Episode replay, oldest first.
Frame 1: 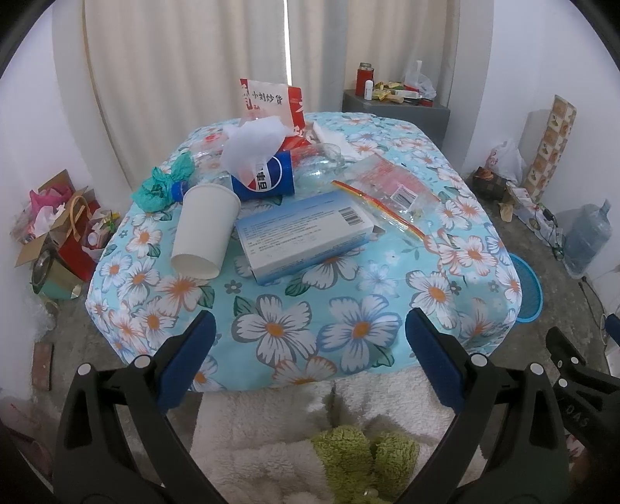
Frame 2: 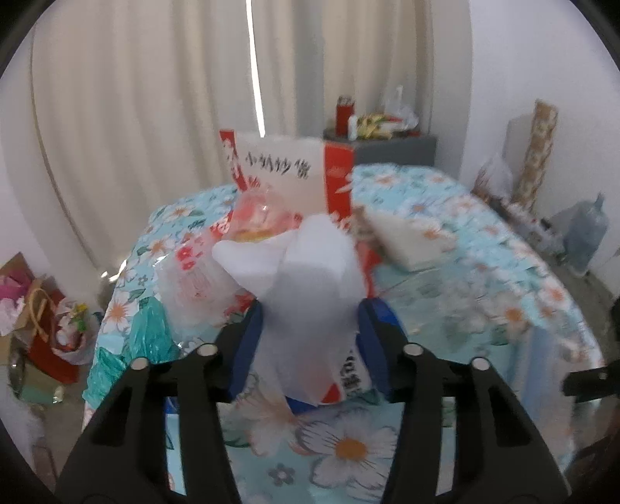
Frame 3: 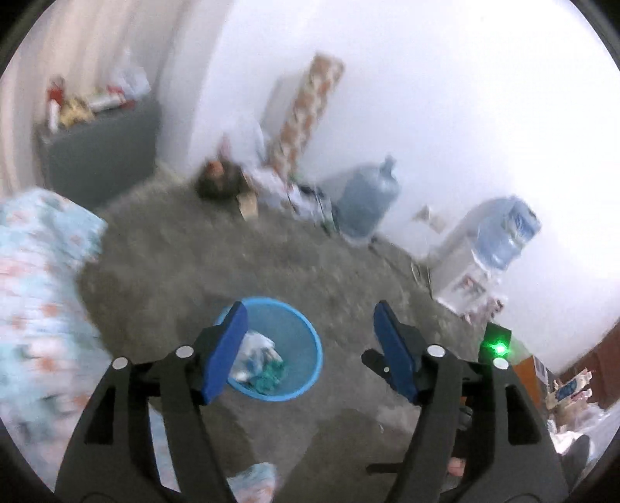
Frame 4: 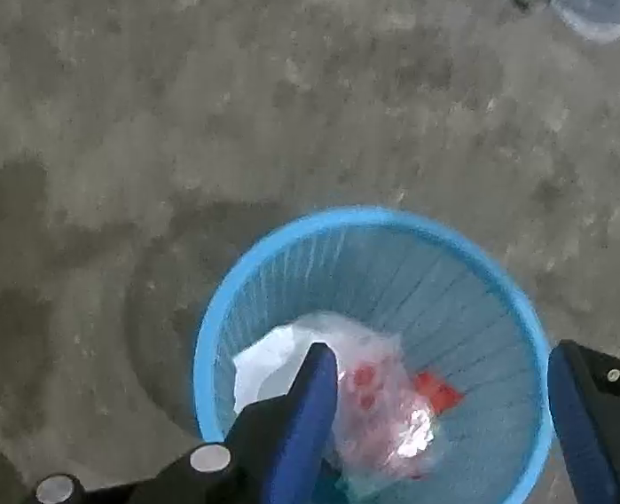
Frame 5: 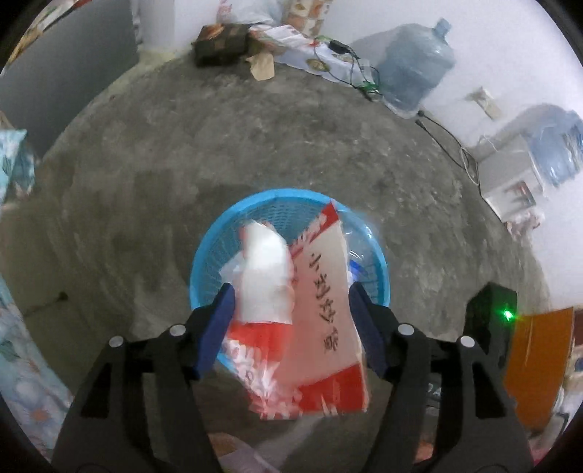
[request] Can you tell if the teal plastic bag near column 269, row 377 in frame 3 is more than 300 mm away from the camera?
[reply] yep
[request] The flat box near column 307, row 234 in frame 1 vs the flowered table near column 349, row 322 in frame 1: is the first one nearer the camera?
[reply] nope
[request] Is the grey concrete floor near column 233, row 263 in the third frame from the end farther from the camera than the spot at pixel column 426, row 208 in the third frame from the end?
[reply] nope
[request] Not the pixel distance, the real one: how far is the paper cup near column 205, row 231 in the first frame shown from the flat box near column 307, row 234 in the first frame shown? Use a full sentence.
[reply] A straight line from the paper cup near column 205, row 231 in the first frame shown to the flat box near column 307, row 234 in the first frame shown would be 100 mm long.
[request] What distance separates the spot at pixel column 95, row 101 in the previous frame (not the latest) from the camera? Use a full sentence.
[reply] Looking through the camera, the spot at pixel column 95, row 101 in the previous frame (not the latest) is about 640 mm away.
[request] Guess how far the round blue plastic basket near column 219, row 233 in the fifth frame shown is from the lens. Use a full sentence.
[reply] The round blue plastic basket near column 219, row 233 in the fifth frame shown sits 245 mm from the camera.
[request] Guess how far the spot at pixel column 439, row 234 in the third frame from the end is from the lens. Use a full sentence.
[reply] The spot at pixel column 439, row 234 in the third frame from the end is at a depth of 1287 mm.
